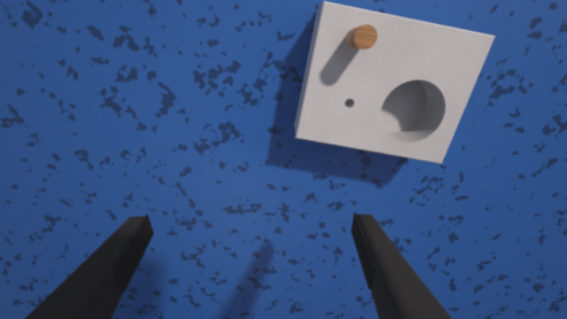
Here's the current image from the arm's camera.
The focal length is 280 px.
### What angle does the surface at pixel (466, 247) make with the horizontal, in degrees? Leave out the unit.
0

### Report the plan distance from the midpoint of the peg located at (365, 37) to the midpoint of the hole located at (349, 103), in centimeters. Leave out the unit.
2.8

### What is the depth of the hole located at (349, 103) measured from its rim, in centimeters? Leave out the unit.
0.4

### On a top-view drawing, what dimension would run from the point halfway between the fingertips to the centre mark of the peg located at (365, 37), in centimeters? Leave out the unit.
7.9

